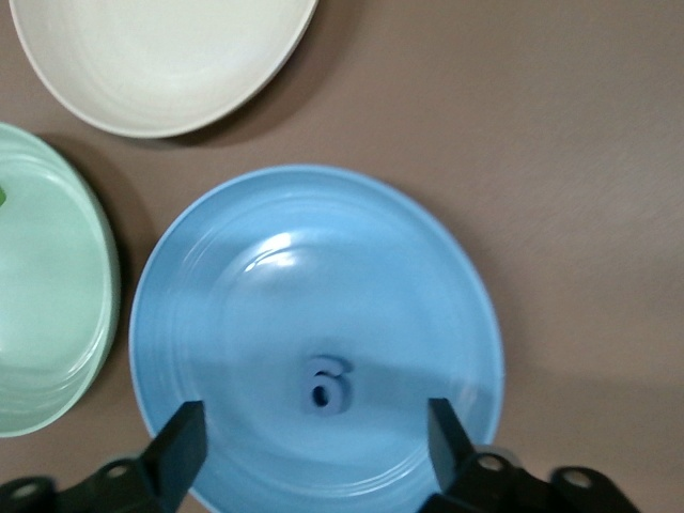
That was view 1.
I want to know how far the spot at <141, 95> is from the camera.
About 24.7 centimeters from the camera.
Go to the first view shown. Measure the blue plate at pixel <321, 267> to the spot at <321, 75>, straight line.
Best guess: 10.4 centimeters.
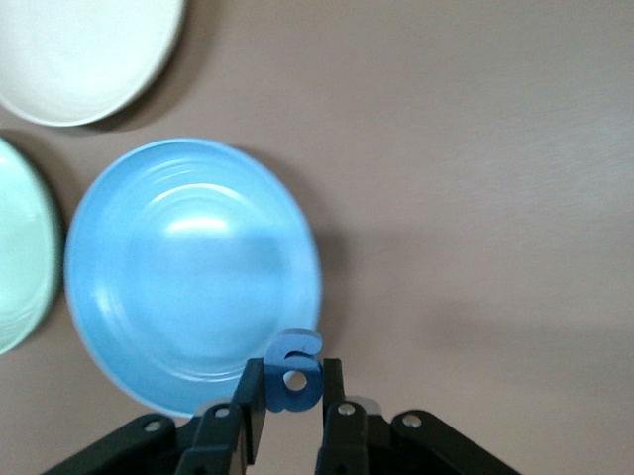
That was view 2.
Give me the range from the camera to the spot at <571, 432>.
That's 23.9 centimeters.
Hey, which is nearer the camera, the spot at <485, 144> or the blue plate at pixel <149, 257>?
The nearer one is the spot at <485, 144>.
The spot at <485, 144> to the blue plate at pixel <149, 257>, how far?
Somewhere around 25.1 centimeters.
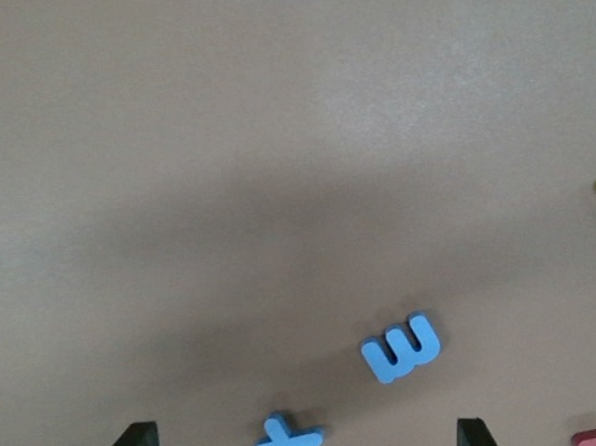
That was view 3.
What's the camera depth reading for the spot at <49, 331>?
Its depth is about 27.3 centimeters.
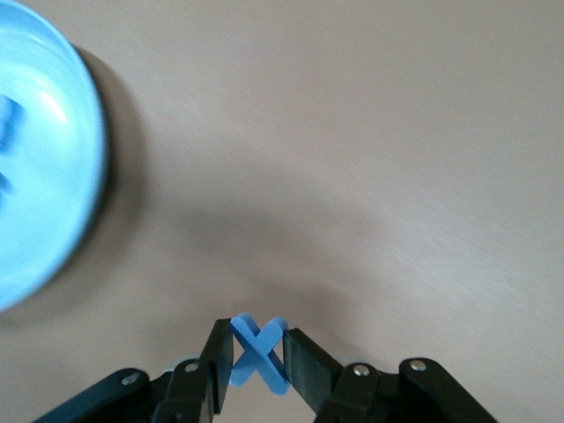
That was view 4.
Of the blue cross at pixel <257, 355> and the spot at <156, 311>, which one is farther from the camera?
Farther: the spot at <156, 311>
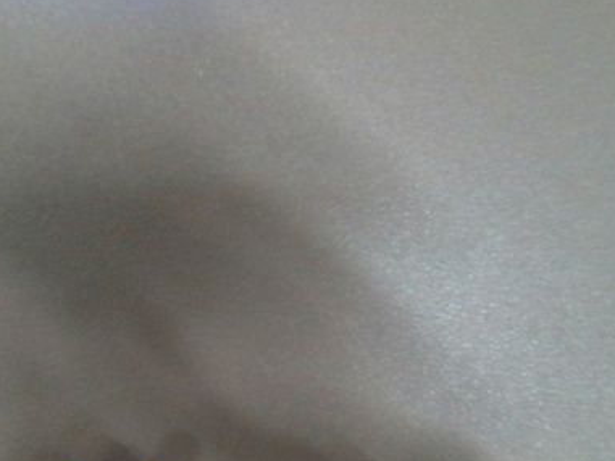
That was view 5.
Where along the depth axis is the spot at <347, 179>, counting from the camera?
13.5 centimeters from the camera.
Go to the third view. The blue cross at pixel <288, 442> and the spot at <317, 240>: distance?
Roughly 10.7 centimeters in a straight line.
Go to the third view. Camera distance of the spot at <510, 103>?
The spot at <510, 103> sits about 22.8 centimeters away.
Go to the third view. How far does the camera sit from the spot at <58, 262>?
The depth is 26.7 centimeters.
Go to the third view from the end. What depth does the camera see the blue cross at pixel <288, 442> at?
Looks like 25.9 centimeters.
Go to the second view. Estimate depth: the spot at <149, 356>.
About 29.8 centimeters.
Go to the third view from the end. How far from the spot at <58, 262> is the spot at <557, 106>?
25.5 centimeters or so.
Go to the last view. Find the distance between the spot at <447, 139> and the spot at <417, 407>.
Looks like 5.7 centimeters.
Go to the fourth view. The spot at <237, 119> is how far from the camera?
The depth is 20.2 centimeters.
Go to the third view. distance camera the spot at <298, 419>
26.4 centimeters from the camera.
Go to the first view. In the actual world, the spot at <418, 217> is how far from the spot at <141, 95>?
Roughly 18.3 centimeters.
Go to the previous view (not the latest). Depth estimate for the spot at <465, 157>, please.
Around 18.3 centimeters.
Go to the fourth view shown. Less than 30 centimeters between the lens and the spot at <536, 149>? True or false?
true
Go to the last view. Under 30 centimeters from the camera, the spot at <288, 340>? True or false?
true
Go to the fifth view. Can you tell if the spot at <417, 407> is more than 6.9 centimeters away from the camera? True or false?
true
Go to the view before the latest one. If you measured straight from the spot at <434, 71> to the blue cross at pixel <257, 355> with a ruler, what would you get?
Just about 17.3 centimeters.
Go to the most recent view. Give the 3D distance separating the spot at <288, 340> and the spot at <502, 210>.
Approximately 5.3 centimeters.
